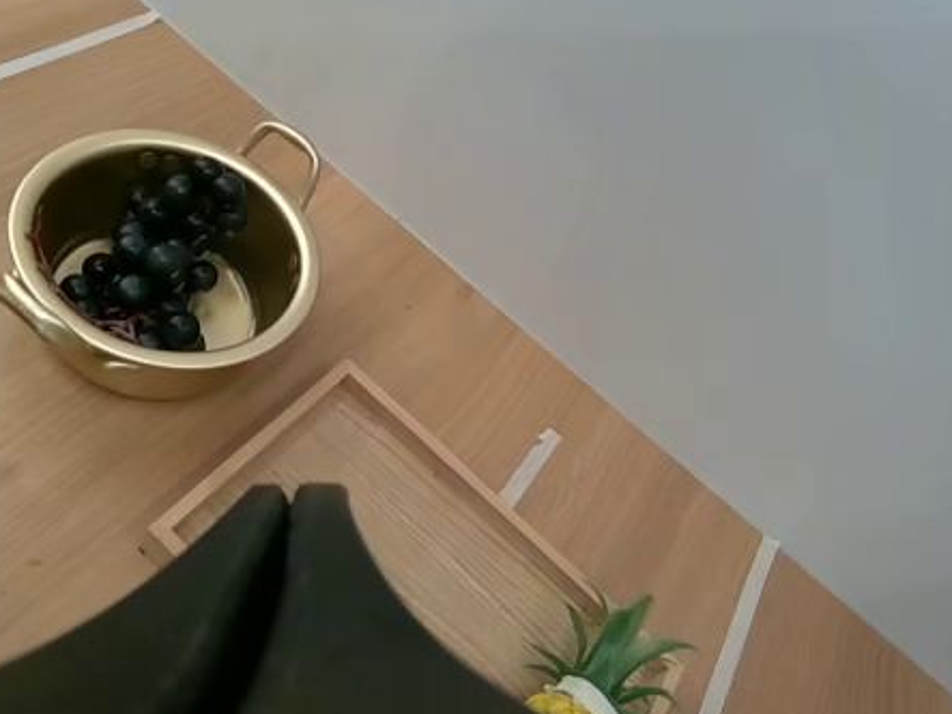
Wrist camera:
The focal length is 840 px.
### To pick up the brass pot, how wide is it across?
Just about 6.3 inches.

